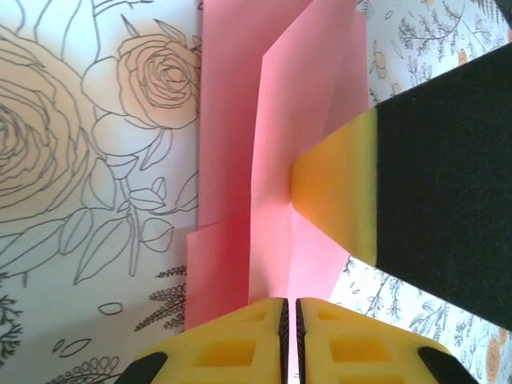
The true width of the printed orange rose near (156, 71) is 2.5 centimeters.
A string stretched from the printed orange rose near (156, 71) to the pink paper near (309, 70) would measure 5.4 centimeters.
